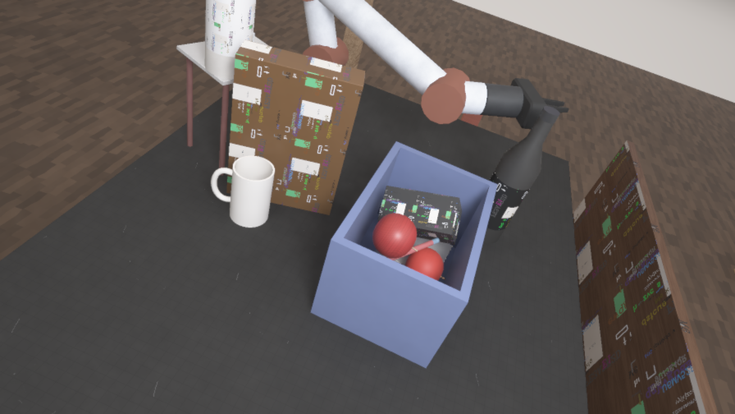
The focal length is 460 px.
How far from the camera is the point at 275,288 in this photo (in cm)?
75.6

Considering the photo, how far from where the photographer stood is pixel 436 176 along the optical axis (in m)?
0.854

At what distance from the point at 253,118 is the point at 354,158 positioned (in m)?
0.342

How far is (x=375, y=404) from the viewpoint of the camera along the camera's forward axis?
2.142ft

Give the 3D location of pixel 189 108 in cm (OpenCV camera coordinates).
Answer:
(-34.9, -19.3, 90.9)

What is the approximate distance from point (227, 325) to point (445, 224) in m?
0.368

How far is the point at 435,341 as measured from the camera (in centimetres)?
67.3

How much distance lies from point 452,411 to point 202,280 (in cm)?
43.0

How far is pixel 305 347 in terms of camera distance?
2.271 ft

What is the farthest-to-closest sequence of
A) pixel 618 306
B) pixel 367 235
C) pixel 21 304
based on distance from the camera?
1. pixel 618 306
2. pixel 367 235
3. pixel 21 304

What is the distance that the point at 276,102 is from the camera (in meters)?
0.760

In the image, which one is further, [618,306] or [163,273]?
[618,306]

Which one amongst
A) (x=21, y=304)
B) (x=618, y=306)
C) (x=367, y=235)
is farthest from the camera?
(x=618, y=306)

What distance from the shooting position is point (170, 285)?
713 mm

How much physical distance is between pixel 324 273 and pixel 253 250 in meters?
0.189

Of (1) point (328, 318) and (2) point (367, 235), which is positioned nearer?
(1) point (328, 318)

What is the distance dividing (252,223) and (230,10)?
0.356 metres

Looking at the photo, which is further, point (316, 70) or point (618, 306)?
point (618, 306)

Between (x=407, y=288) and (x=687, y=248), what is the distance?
2403mm

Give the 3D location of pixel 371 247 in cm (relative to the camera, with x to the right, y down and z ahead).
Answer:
(0.7, 7.7, 87.5)

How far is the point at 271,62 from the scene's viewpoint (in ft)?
2.349

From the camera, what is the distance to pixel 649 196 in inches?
41.66

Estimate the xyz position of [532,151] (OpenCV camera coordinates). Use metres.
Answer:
(0.300, -0.101, 0.840)
